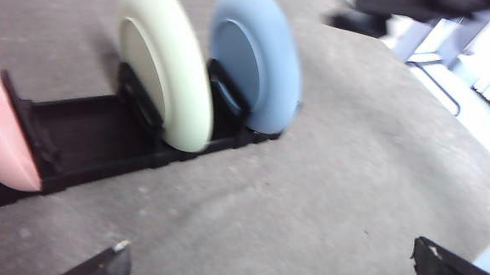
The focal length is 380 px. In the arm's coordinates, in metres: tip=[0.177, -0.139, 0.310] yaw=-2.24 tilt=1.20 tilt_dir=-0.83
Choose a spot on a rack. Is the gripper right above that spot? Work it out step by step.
Rack: pixel (107, 136)
Spot straight below the gripper: below the picture
Offset right in the picture: about -0.115 m
Offset up in the picture: about 0.300 m
Picture right, in the arm's axes = (cos(yaw), sin(yaw)) = (cos(-2.24), sin(-2.24)) = (-0.620, -0.784)
Picture up, in the arm's axes = (-sin(yaw), cos(yaw)) = (0.784, -0.620)
Move = offset right * picture right + offset up * picture up = -0.115 * (-0.620, -0.784) + 0.300 * (0.784, -0.620) = (0.306, -0.096) m
Goal = tip + move = (0.177, -0.139) + (0.306, -0.096) = (0.483, -0.235) m
Distance to move = sqrt(0.306^2 + (-0.096)^2) = 0.321 m
Lined up (within 0.02 m)? 0.321 >= 0.02, so no
